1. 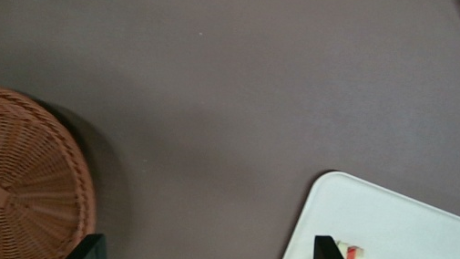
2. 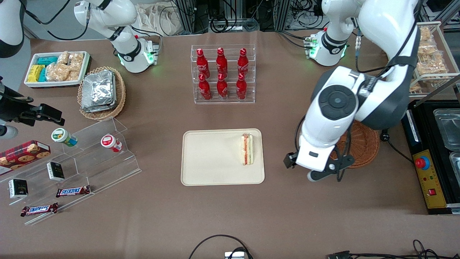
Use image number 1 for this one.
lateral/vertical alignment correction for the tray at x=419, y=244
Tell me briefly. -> About 252 millimeters right and 153 millimeters down.
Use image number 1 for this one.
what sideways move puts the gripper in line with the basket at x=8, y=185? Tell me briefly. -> Just about 292 millimeters left.
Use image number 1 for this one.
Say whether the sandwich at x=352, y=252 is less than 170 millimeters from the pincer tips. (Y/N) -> N
